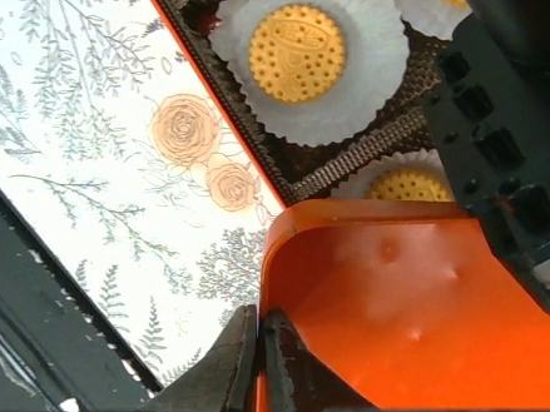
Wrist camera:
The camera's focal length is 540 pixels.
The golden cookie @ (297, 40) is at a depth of 10.5 inches.
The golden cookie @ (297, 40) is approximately 1.9 inches in width.
